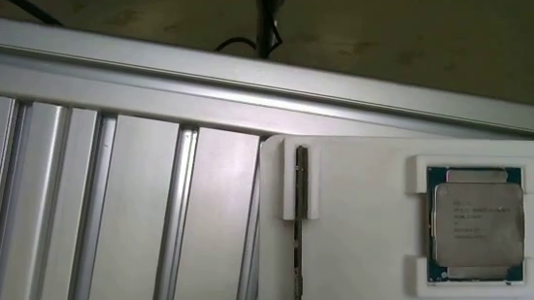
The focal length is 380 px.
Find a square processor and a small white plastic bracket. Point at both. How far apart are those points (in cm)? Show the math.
Square processor: at (476, 204), depth ~ 17.2 cm
Small white plastic bracket: at (292, 143), depth ~ 17.4 cm
Gap across the image ~ 8.8 cm
Depth gap = 17.4 - 17.2 = 0.2 cm
Straight-line distance = sqrt(gap across the image**2 + depth gap**2) = sqrt(8.8**2 + 0.2**2) = 8.8 cm
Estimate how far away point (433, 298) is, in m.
0.179
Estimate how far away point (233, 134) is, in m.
0.188
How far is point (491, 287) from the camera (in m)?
0.173
